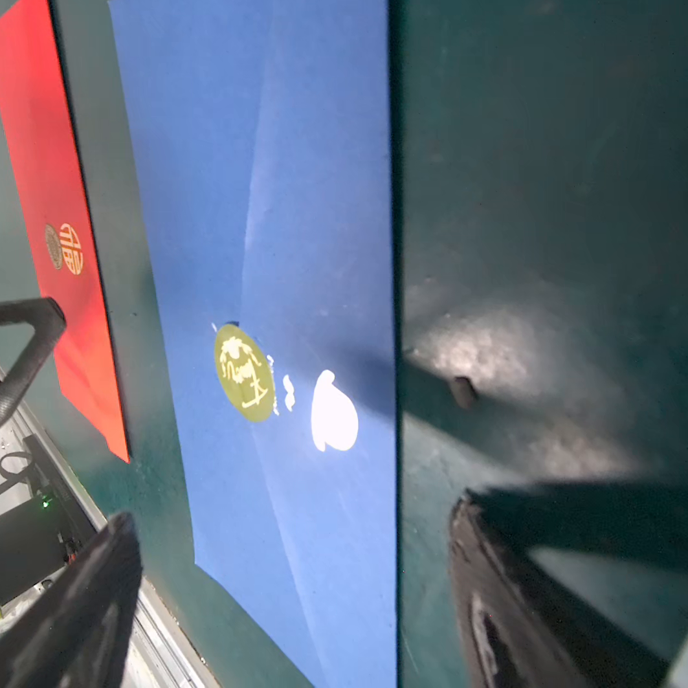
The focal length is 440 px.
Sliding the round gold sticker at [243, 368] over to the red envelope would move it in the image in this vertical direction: up.
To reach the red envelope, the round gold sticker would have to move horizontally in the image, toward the left.
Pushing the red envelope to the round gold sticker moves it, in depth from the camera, closer
